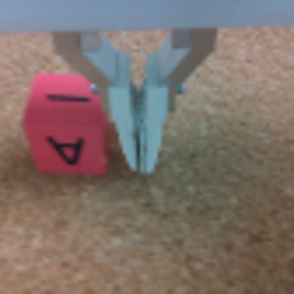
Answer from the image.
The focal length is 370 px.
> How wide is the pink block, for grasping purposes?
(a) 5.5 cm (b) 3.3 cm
b
